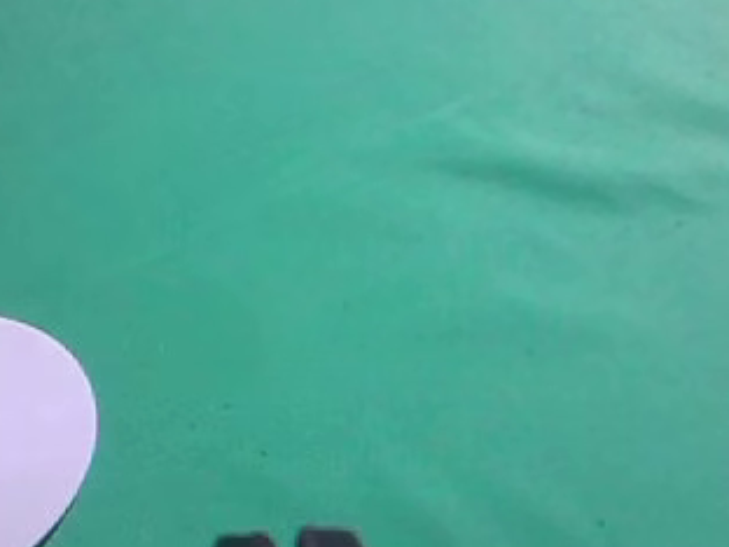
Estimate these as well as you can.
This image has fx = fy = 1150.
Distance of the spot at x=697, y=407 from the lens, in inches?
13.6
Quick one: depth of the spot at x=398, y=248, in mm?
409
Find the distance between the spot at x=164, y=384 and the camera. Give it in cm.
38.7
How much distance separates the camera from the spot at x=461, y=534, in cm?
33.1
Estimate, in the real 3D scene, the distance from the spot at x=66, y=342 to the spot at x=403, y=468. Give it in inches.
5.4
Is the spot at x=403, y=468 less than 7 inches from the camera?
no
